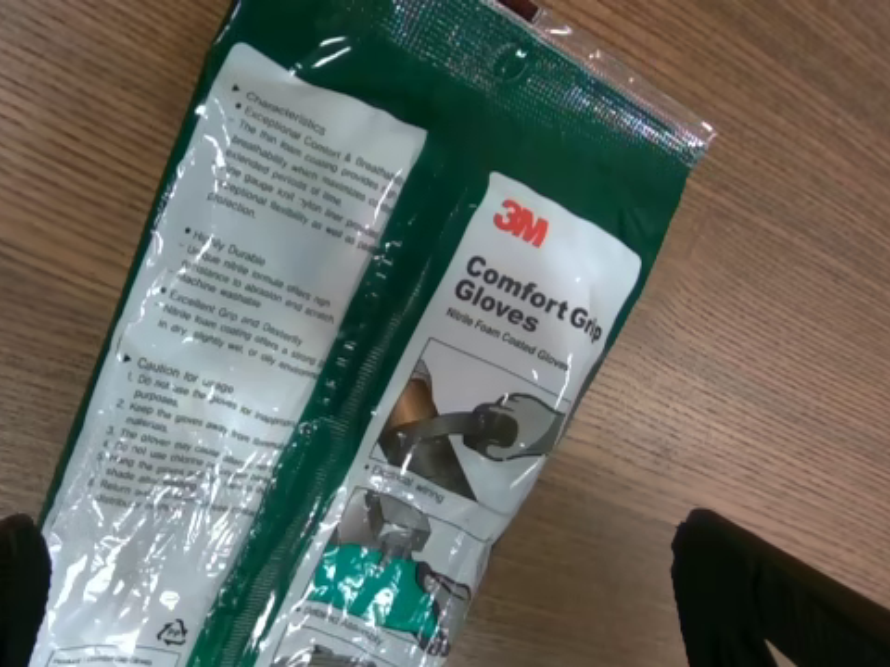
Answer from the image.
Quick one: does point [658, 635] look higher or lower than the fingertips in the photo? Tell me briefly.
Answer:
Point [658, 635] is lower in the photo.
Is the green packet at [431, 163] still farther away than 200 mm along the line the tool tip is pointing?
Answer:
No
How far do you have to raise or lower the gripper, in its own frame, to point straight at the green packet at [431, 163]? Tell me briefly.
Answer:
Move 44 mm up.
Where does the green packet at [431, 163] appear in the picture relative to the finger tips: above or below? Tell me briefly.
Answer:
The green packet at [431, 163] appears above the finger tips in the picture.
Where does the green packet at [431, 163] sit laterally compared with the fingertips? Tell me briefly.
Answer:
It's 18 mm right.
